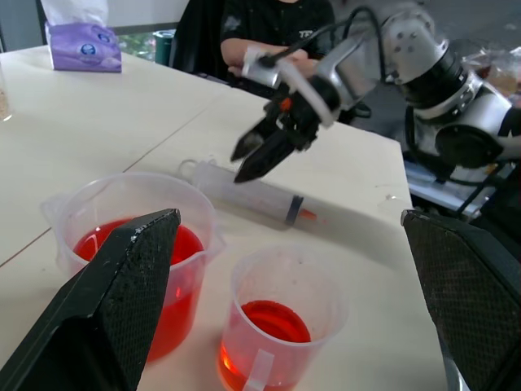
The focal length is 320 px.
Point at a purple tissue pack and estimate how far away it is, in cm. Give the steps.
Location: (82, 46)
Edge pixels: (84, 23), (84, 71)
Size in pixels = 71 - 23 = 48 px
Real size ≈ 8.3 cm
Depth = focal length * real size / size in pixels = 320 * 8.3 / 48 = 55.3 cm
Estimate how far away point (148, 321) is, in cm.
7.6
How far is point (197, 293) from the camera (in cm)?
23.1
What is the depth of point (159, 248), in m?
0.09
